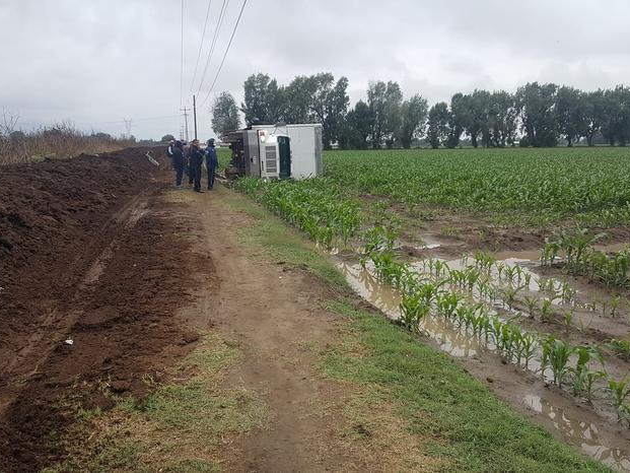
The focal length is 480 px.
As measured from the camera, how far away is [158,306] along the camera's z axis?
230 inches

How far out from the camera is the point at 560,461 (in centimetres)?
323

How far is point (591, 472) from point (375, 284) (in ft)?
15.5

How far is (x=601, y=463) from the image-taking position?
3388 mm

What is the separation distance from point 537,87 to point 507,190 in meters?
77.3

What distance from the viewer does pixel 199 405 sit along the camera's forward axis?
12.1 feet

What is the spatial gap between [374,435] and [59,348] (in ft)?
10.6

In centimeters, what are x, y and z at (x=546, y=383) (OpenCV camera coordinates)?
(217, 138, 459)

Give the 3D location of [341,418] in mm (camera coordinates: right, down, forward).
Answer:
(197, 1384, 3629)

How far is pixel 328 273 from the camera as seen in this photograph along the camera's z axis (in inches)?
301

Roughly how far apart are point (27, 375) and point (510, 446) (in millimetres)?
3986

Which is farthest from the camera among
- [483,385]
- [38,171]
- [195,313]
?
[38,171]

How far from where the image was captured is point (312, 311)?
5.97m

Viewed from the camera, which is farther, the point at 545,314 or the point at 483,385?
the point at 545,314

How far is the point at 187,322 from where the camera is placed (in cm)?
540

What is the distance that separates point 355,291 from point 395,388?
314cm

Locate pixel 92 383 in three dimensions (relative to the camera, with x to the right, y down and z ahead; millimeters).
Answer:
(-1885, 1243, 3944)

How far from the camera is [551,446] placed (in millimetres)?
3371

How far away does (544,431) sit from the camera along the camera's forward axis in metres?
3.59

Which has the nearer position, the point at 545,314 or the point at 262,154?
the point at 545,314

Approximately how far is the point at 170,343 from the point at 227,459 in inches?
76.7

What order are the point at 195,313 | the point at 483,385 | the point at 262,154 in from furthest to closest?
the point at 262,154 → the point at 195,313 → the point at 483,385

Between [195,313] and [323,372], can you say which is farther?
[195,313]
